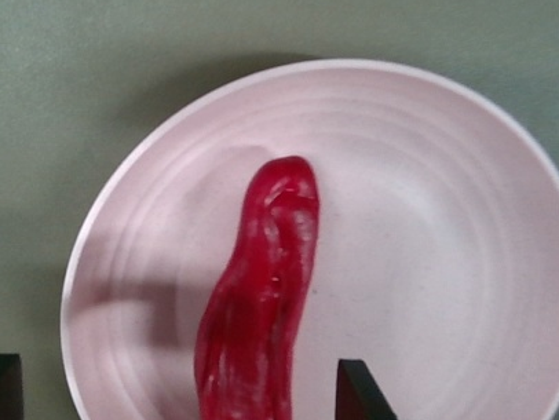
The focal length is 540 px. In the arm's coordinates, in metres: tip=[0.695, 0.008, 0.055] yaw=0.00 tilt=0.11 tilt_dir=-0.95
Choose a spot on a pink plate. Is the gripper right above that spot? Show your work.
Pink plate: at (449, 284)
Spot straight below the gripper: (179, 317)
Error right in the picture ≈ 0.111 m
Error up in the picture ≈ 0.011 m
Picture right, in the arm's axes = (cos(yaw), sin(yaw)) = (cos(0.00), sin(0.00)) = (1.000, 0.000)
Picture up, in the arm's axes = (-sin(yaw), cos(yaw)) = (0.000, 1.000)
Move = error right · picture right + error up · picture up = 0.111 · (1.000, 0.000) + 0.011 · (0.000, 1.000) = (0.111, 0.011) m
New position = tip + move = (0.695, 0.008) + (0.111, 0.011) = (0.806, 0.019) m
Distance to move = √(0.111² + 0.011²) = 0.112 m
Lined up (within 0.02 m)? 0.112 ≥ 0.02, so no
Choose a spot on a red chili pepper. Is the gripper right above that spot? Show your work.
Red chili pepper: at (251, 320)
Spot straight below the gripper: (179, 317)
Error right in the picture ≈ 0.025 m
Error up in the picture ≈ 0.013 m
Picture right, in the arm's axes = (cos(yaw), sin(yaw)) = (cos(0.00), sin(0.00)) = (1.000, 0.000)
Picture up, in the arm's axes = (-sin(yaw), cos(yaw)) = (0.000, 1.000)
Move = error right · picture right + error up · picture up = 0.025 · (1.000, 0.000) + 0.013 · (0.000, 1.000) = (0.025, 0.013) m
New position = tip + move = (0.695, 0.008) + (0.025, 0.013) = (0.720, 0.021) m
Distance to move = √(0.025² + 0.013²) = 0.028 m
Lined up (within 0.02 m)? 0.028 ≥ 0.02, so no
